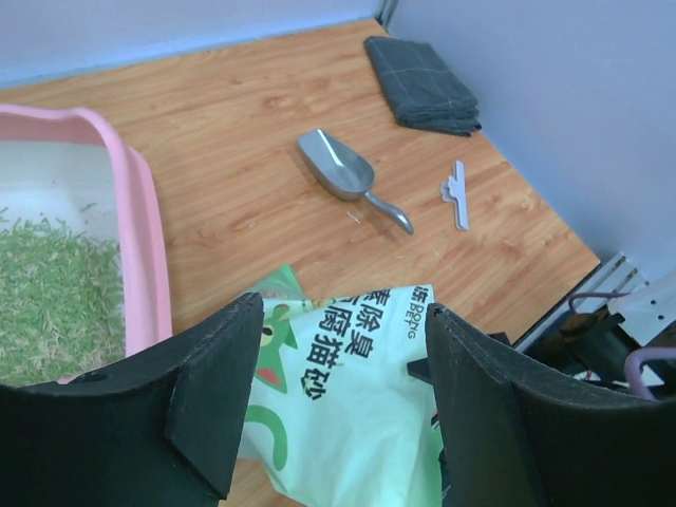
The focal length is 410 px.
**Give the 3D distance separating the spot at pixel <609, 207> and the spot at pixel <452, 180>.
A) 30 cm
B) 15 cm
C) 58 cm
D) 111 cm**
A

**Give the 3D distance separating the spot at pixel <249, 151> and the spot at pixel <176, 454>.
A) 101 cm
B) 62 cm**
B

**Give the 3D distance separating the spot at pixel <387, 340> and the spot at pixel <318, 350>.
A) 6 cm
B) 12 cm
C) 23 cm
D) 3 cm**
A

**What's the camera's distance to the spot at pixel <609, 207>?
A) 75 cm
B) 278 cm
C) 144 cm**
A

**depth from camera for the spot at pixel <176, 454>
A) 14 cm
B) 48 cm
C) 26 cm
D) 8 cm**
D

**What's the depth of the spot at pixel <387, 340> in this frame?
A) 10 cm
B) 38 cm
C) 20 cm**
B

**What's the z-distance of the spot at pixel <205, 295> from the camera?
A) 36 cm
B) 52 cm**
B

